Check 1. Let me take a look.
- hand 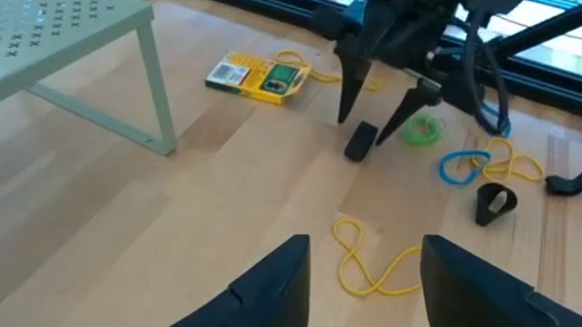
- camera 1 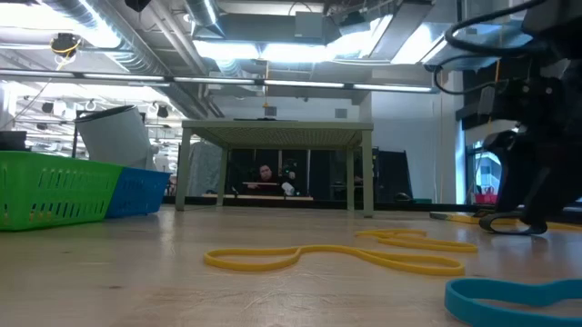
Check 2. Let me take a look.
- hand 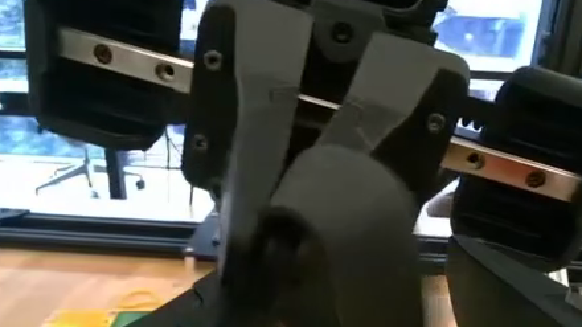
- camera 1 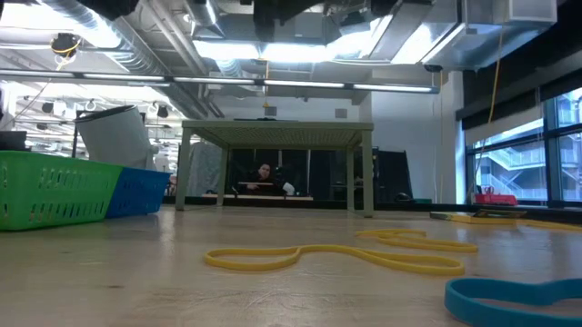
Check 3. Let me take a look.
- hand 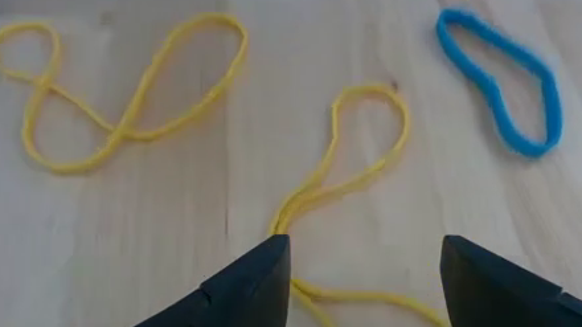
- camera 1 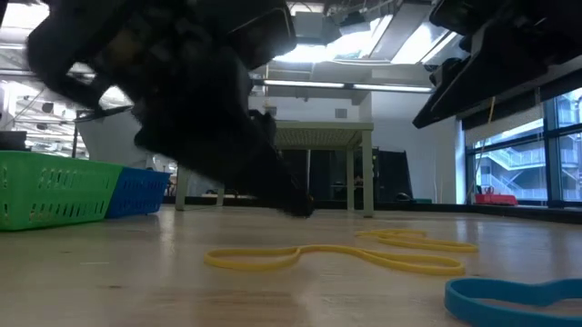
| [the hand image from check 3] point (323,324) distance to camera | 12 cm |
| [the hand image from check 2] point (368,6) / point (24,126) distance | 371 cm |
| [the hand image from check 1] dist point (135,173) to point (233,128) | 11 cm |
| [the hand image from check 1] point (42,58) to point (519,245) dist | 41 cm |
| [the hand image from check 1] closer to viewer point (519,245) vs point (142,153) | point (519,245) |
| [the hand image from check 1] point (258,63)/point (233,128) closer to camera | point (233,128) |
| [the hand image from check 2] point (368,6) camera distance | 14 cm |
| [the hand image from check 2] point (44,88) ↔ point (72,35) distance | 2 cm |
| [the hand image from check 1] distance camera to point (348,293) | 34 cm |
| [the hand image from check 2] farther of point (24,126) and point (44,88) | point (24,126) |
